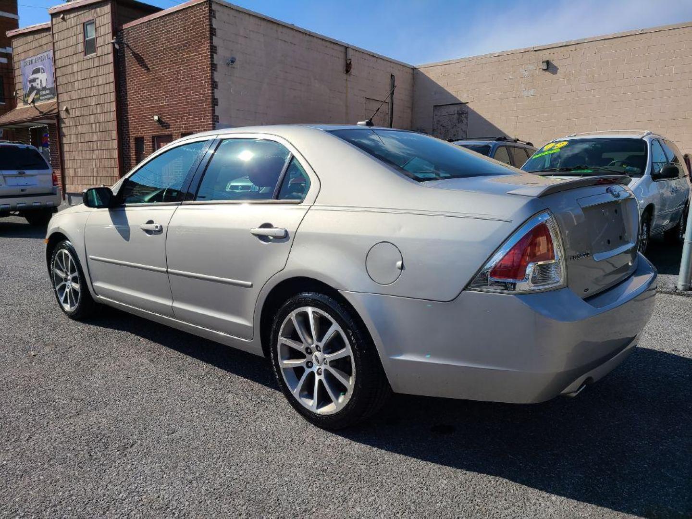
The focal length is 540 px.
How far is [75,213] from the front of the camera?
4.66 meters

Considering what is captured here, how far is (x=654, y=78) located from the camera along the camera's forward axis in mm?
14977

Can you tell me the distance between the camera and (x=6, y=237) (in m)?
11.1

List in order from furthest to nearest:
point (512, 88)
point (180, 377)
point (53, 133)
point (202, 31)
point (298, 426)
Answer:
point (53, 133) > point (512, 88) > point (202, 31) > point (180, 377) > point (298, 426)

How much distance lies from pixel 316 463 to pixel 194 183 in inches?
79.5

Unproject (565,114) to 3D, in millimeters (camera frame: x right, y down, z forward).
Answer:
(6764, -4482, 16578)

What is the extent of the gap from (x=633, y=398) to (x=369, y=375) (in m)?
1.74

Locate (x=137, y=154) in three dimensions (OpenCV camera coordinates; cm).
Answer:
(-692, -347, 1786)

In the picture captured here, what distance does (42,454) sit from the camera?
8.64 feet

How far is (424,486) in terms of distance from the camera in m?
2.36

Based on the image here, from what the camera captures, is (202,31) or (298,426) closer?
(298,426)

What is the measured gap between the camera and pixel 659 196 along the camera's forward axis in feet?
24.1

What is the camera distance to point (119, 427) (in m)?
2.89

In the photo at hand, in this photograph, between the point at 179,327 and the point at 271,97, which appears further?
the point at 271,97

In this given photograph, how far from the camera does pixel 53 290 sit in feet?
19.2

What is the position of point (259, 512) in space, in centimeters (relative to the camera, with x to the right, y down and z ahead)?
(-35, 104, 220)

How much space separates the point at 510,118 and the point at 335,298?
16.8 m

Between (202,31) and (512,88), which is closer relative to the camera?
(202,31)

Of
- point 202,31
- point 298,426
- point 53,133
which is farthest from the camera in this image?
point 53,133

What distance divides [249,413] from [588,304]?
189cm

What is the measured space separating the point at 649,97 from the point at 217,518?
16.8 meters

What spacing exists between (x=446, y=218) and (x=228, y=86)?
46.2ft

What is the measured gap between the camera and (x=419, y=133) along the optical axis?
12.1ft
